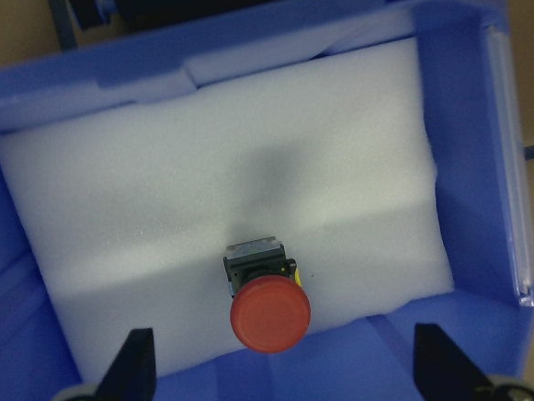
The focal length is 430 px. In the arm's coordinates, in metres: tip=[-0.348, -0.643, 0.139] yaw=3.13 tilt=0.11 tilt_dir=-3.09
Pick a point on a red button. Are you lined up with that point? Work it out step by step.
Red button: at (269, 314)
Spot straight below the gripper: (267, 299)
Offset right in the picture ≈ 0.001 m
Offset up in the picture ≈ -0.008 m
Picture right, in the arm's axes = (cos(yaw), sin(yaw)) = (cos(3.13), sin(3.13)) = (-1.000, 0.012)
Picture up, in the arm's axes = (-sin(yaw), cos(yaw)) = (-0.012, -1.000)
Move = offset right * picture right + offset up * picture up = 0.001 * (-1.000, 0.012) + (-0.008) * (-0.012, -1.000) = (-0.001, 0.008) m
New position = tip + move = (-0.348, -0.643) + (-0.001, 0.008) = (-0.349, -0.635) m
Distance to move = sqrt((-0.001)^2 + 0.008^2) = 0.008 m
Lined up (within 0.02 m)? 0.008 < 0.02, so yes
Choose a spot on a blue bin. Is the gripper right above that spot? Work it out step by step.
Blue bin: at (12, 355)
Spot straight below the gripper: (267, 299)
Offset right in the picture ≈ -0.133 m
Offset up in the picture ≈ -0.040 m
Picture right, in the arm's axes = (cos(yaw), sin(yaw)) = (cos(3.13), sin(3.13)) = (-1.000, 0.012)
Picture up, in the arm's axes = (-sin(yaw), cos(yaw)) = (-0.012, -1.000)
Move = offset right * picture right + offset up * picture up = -0.133 * (-1.000, 0.012) + (-0.040) * (-0.012, -1.000) = (0.133, 0.038) m
New position = tip + move = (-0.348, -0.643) + (0.133, 0.038) = (-0.215, -0.605) m
Distance to move = sqrt(0.133^2 + 0.038^2) = 0.138 m
Lined up (within 0.02 m)? 0.138 >= 0.02, so no
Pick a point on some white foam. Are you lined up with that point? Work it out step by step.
White foam: at (308, 154)
Spot straight below the gripper: (267, 299)
Offset right in the picture ≈ 0.037 m
Offset up in the picture ≈ 0.062 m
Picture right, in the arm's axes = (cos(yaw), sin(yaw)) = (cos(3.13), sin(3.13)) = (-1.000, 0.012)
Picture up, in the arm's axes = (-sin(yaw), cos(yaw)) = (-0.012, -1.000)
Move = offset right * picture right + offset up * picture up = 0.037 * (-1.000, 0.012) + 0.062 * (-0.012, -1.000) = (-0.038, -0.062) m
New position = tip + move = (-0.348, -0.643) + (-0.038, -0.062) = (-0.386, -0.705) m
Distance to move = sqrt((-0.038)^2 + (-0.062)^2) = 0.073 m
Lined up (within 0.02 m)? 0.073 >= 0.02, so no
